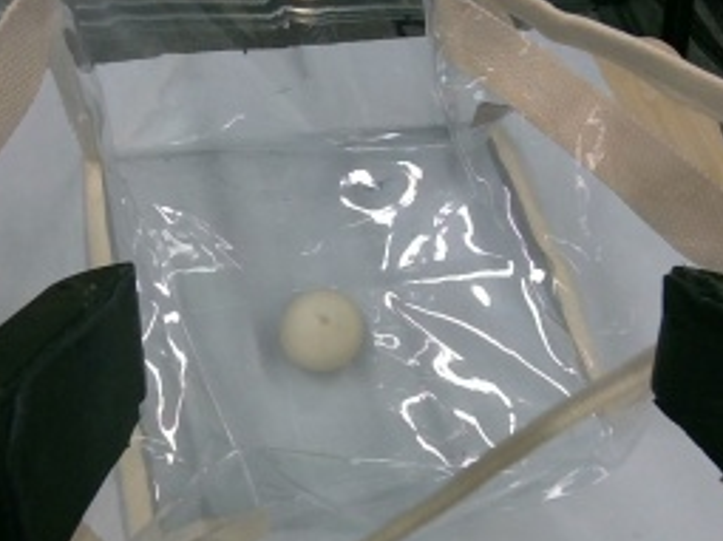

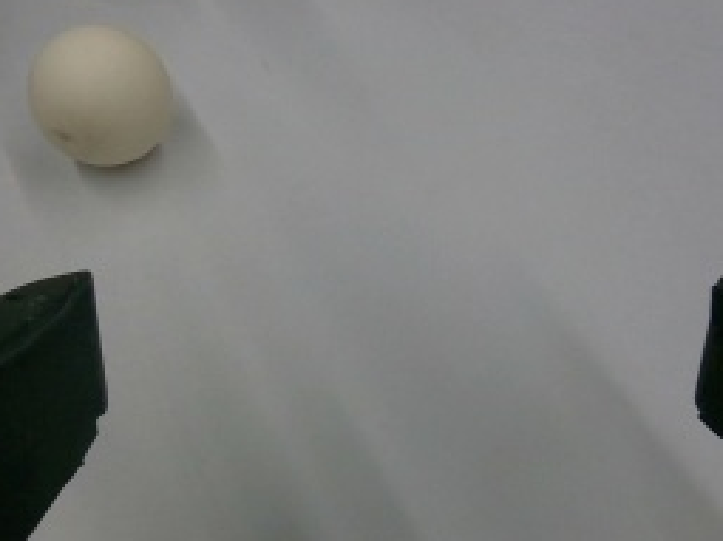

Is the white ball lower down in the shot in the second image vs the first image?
no
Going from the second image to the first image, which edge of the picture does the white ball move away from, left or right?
left
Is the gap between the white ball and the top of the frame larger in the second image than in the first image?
no
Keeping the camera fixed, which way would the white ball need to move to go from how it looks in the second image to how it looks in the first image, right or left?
right
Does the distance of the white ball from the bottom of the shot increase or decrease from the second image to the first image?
decrease
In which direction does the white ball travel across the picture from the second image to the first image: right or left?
right
